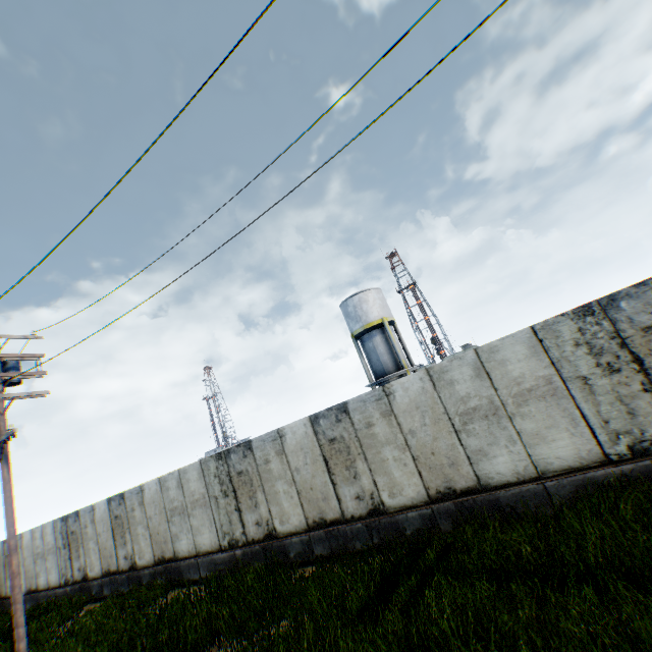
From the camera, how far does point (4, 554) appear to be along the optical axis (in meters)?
18.2

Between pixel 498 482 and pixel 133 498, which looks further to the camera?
pixel 133 498

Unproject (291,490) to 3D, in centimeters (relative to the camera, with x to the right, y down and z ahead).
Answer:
(-101, 485, 960)

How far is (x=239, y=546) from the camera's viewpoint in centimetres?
1037

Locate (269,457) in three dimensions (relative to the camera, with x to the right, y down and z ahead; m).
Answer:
(-1.75, 4.08, 10.08)

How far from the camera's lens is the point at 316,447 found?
367 inches

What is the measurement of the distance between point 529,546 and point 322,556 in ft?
18.1

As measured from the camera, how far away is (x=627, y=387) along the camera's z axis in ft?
20.4

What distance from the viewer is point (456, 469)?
24.7ft

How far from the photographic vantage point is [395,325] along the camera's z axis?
29578mm

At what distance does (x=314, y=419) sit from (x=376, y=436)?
1.90 m

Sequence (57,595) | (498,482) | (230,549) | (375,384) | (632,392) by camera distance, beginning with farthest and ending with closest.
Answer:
(375,384), (57,595), (230,549), (498,482), (632,392)

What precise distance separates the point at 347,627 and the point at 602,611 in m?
3.57

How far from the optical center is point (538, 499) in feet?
22.0

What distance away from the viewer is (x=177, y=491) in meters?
11.9

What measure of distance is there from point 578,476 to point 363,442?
4.57 meters

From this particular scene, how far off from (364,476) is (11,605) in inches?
887

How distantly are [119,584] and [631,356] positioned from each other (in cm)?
1847

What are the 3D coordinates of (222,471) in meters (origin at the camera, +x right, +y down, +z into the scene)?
(-3.48, 4.88, 10.96)

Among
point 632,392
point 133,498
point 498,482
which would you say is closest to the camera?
point 632,392

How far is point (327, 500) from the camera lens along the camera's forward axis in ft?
29.6

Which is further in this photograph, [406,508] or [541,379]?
[406,508]

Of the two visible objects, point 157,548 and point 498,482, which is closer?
point 498,482
